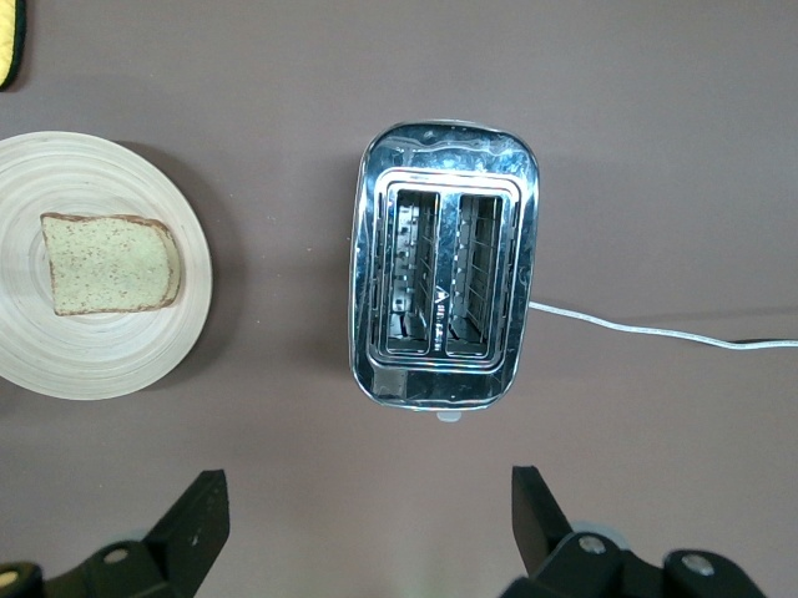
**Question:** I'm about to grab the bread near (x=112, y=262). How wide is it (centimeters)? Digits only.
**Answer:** 15

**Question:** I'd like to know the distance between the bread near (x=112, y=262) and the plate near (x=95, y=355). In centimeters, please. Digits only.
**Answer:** 12

